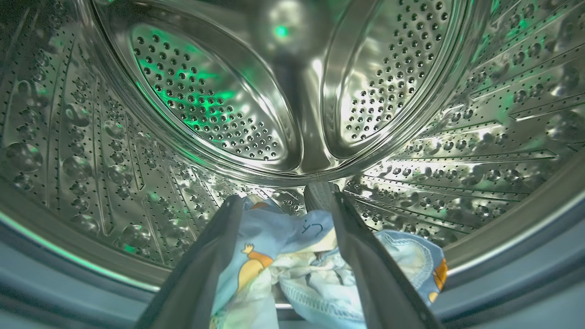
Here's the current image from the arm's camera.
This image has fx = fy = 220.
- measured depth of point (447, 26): 26 centimeters
